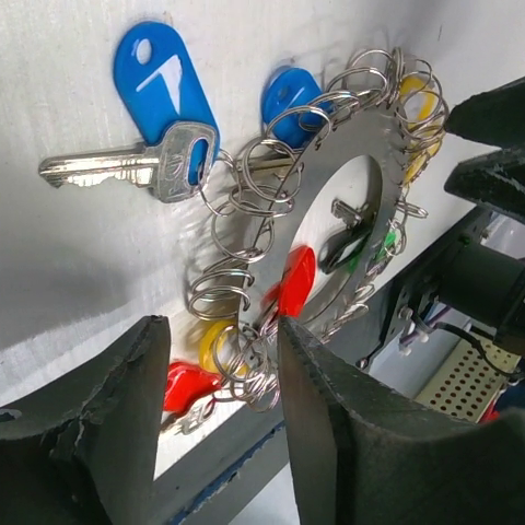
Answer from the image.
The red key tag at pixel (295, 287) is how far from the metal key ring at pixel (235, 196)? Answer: Roughly 5.8 cm.
